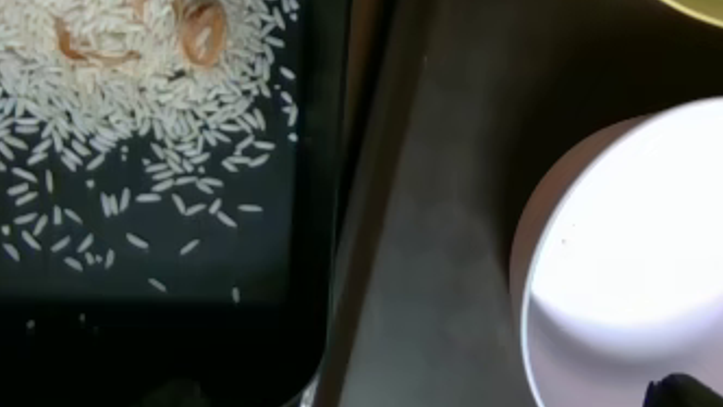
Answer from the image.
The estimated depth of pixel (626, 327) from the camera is 0.248 m.
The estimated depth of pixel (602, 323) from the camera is 0.246 m.
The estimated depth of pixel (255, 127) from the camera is 0.216 m.
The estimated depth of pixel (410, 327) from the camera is 0.238 m.
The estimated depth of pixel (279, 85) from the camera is 0.214 m.
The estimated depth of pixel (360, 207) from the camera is 0.226 m.
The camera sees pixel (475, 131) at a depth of 0.225 m.
